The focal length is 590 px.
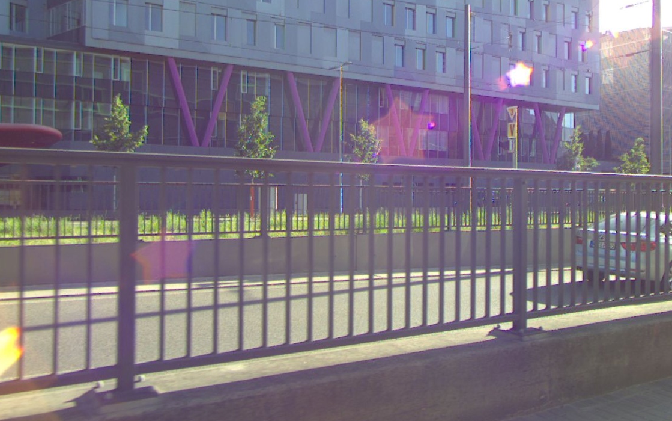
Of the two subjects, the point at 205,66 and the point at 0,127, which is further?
the point at 205,66

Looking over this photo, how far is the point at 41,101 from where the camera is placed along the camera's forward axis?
4660 centimetres

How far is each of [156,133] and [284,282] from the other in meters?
39.4

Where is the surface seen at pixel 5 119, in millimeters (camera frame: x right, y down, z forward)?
(-20353, -5382, 35423)

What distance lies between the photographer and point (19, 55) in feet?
150

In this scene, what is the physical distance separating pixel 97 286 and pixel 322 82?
47574 mm

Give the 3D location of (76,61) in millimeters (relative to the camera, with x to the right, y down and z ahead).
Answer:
(-19892, -10952, 44052)

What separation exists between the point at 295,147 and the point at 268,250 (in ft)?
136

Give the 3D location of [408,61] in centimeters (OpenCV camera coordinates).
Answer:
(723, -1434, 5883)

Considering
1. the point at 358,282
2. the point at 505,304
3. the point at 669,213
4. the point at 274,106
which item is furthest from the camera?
the point at 274,106

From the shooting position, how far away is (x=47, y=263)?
30.8ft

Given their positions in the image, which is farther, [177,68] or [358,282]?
[177,68]

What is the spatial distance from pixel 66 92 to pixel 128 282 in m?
38.3

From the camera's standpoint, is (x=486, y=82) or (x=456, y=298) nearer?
(x=456, y=298)

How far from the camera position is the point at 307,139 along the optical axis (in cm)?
5318

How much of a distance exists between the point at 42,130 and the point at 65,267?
31.7 m

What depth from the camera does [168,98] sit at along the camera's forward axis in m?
46.8

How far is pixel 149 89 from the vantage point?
151ft

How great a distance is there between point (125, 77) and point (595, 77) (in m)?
57.9

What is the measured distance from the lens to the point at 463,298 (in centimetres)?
962

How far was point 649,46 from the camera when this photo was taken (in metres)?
19.3

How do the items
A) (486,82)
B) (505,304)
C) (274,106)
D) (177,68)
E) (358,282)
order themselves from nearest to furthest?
1. (505,304)
2. (358,282)
3. (177,68)
4. (274,106)
5. (486,82)

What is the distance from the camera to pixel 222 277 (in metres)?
10.2
